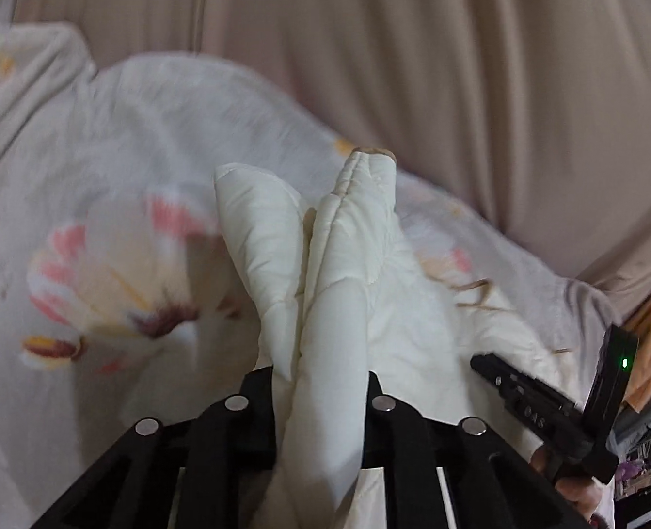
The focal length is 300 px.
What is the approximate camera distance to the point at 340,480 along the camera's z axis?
0.208 feet

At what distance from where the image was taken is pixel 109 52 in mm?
299

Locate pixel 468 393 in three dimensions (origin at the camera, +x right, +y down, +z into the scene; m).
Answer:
(0.135, 0.118, 0.238)

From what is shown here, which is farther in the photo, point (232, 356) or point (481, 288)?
point (481, 288)

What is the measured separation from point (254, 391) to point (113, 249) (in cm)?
20.3

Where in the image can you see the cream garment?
(341, 255)

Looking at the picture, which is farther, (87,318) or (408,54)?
(408,54)

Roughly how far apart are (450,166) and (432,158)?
35 millimetres

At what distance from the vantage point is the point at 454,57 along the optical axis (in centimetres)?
29.7

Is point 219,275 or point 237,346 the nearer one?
point 237,346

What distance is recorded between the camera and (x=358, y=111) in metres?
0.402

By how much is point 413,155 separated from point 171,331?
0.421 metres

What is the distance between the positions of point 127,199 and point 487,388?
0.389 metres

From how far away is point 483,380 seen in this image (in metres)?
0.251

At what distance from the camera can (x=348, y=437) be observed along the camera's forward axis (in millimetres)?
71

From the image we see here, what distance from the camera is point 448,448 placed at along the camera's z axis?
6.5 cm

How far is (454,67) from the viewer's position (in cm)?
30.8

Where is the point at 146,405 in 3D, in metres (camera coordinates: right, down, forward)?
(-0.115, 0.090, 0.153)
